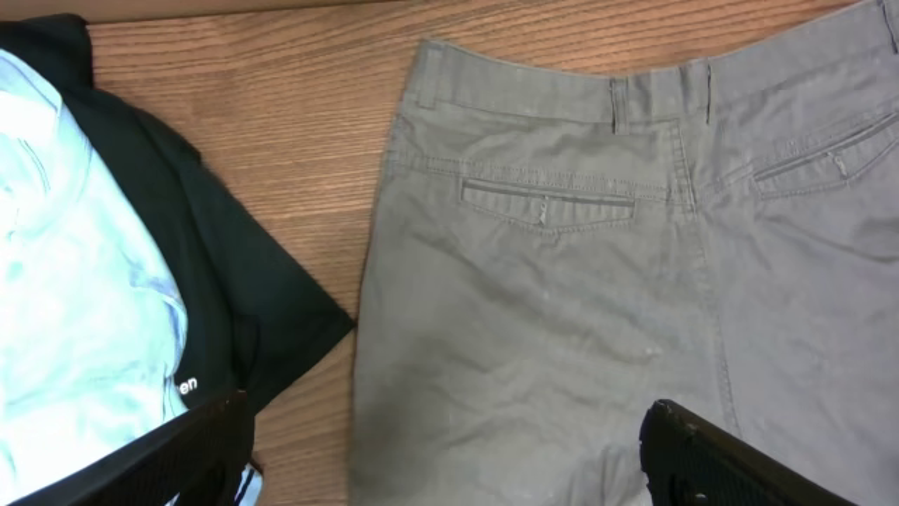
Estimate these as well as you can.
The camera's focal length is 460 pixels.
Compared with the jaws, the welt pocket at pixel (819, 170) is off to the right.
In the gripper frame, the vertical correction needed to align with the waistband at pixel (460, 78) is 0.038 metres up.
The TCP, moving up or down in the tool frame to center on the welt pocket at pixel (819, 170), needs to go 0.029 metres down.
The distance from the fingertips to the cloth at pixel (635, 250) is 0.304 metres.
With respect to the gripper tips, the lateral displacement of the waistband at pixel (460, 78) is 0.007 metres to the right.
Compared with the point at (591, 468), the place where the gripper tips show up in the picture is higher.
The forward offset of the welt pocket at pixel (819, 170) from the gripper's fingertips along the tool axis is 0.292 metres.
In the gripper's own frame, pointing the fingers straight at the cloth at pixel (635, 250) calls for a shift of 0.145 metres to the right and 0.083 metres down.
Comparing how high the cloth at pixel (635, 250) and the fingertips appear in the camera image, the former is higher.
